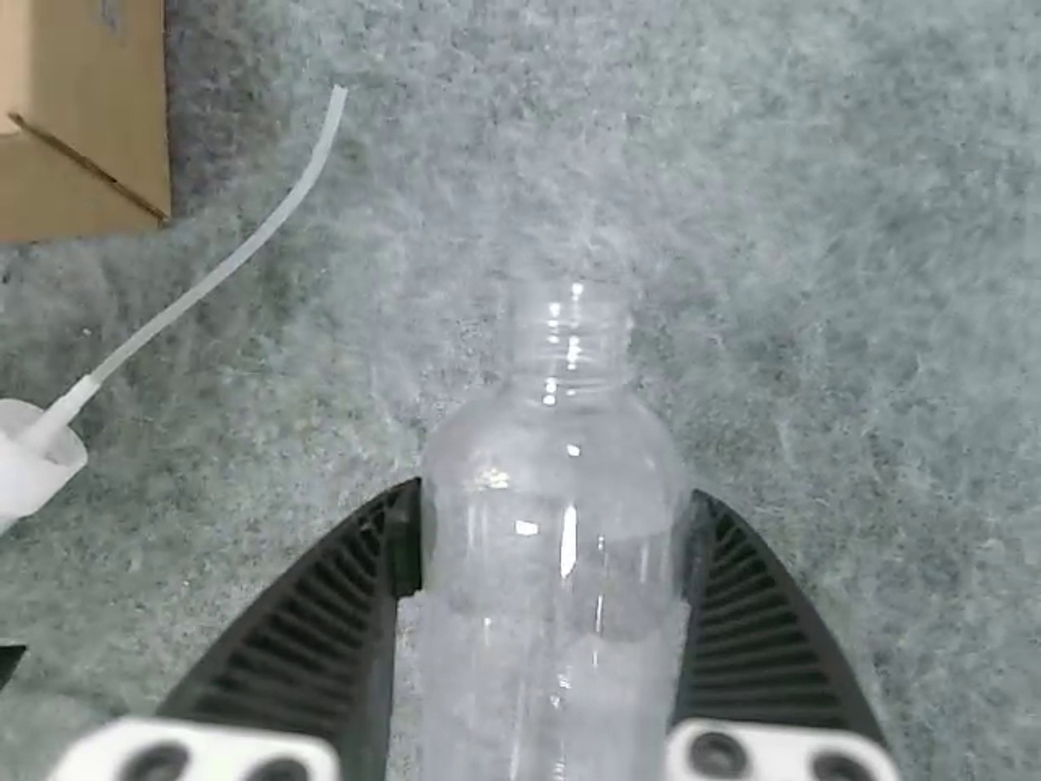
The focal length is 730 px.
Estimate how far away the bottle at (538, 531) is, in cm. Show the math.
Real size ≈ 4.6 cm
Opposite edges: (423, 530), (676, 533)
Apparent size = √((676 − 423)² + (533 − 530)²) = 253 px
Depth = focal length × real size / apparent size = 730 × 4.6 / 253 = 13.3 cm
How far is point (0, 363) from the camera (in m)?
0.18
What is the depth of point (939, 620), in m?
0.17
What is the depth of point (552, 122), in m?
0.18
